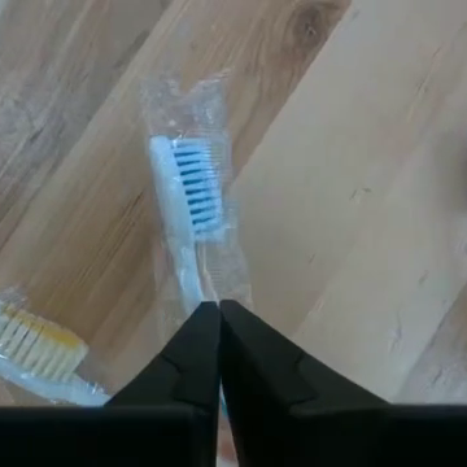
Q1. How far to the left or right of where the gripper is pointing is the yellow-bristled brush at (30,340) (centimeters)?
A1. 5.1 cm to the left

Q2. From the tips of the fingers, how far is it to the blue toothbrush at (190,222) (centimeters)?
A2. 2.6 cm

